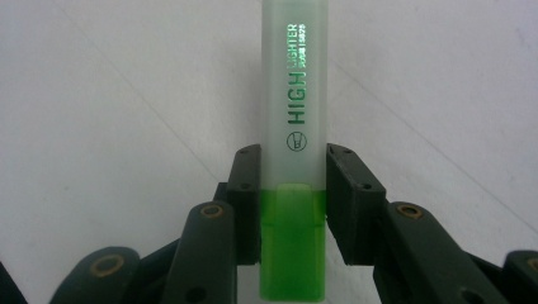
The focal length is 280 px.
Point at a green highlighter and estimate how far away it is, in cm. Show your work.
Pixel: (293, 37)
Edge pixels: (262, 150), (324, 151)
Size in the image = sqrt((324 - 262)**2 + (151 - 150)**2) = 62 px
Actual size ~ 1.9 cm
Distance = focal length * actual size / size in the image = 280 * 1.9 / 62 = 8.6 cm
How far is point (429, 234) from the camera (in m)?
0.062
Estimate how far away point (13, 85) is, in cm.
16.1
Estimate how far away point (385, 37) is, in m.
0.157
